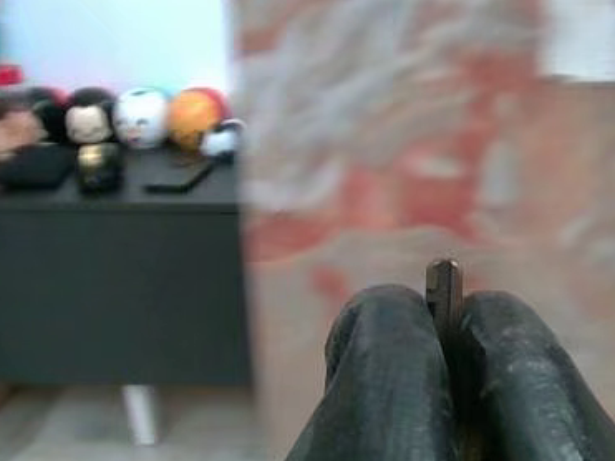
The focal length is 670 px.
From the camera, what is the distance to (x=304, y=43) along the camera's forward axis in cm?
32.2

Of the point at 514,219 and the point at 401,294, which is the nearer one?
the point at 401,294

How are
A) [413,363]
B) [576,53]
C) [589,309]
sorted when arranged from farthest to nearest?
[589,309]
[576,53]
[413,363]

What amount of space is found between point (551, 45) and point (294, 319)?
0.194 m

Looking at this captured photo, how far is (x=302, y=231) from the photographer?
0.353m

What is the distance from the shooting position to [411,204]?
0.341 metres

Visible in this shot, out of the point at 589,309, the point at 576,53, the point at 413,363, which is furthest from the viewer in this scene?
the point at 589,309

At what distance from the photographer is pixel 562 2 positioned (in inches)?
11.79

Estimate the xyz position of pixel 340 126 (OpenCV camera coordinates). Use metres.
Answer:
(0.017, -0.051, 0.333)

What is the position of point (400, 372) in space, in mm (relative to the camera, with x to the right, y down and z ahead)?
(9, 14, 65)

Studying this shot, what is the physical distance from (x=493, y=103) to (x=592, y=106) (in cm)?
4.9

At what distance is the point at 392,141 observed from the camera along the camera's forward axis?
0.332 m

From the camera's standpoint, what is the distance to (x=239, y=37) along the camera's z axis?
1.067 feet

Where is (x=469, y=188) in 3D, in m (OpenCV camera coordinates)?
(0.083, -0.022, 0.334)

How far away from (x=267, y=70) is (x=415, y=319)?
267 mm

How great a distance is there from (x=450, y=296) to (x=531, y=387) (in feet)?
0.098

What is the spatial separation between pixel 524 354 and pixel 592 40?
0.909 feet

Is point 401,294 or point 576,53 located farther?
point 576,53

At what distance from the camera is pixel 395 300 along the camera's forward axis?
83 mm

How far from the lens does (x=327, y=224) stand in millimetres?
351

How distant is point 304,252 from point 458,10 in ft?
0.470

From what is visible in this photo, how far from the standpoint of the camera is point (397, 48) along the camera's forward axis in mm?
317
